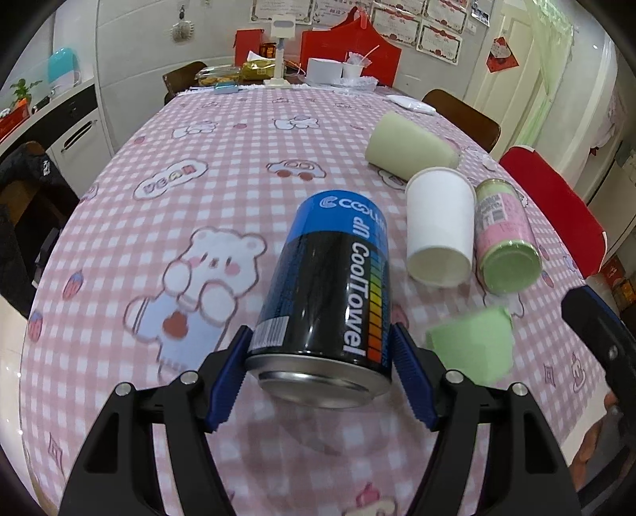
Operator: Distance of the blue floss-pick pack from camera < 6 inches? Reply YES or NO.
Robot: not found
